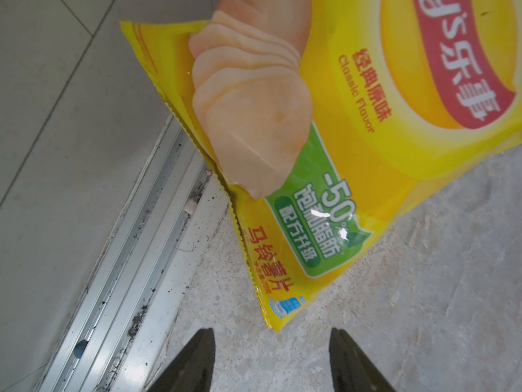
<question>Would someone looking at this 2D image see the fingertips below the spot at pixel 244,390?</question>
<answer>no</answer>
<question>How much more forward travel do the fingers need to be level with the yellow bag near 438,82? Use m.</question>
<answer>0.037 m</answer>
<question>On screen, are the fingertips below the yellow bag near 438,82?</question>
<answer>yes</answer>
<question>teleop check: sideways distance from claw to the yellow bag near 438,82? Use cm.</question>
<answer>6.5 cm right</answer>
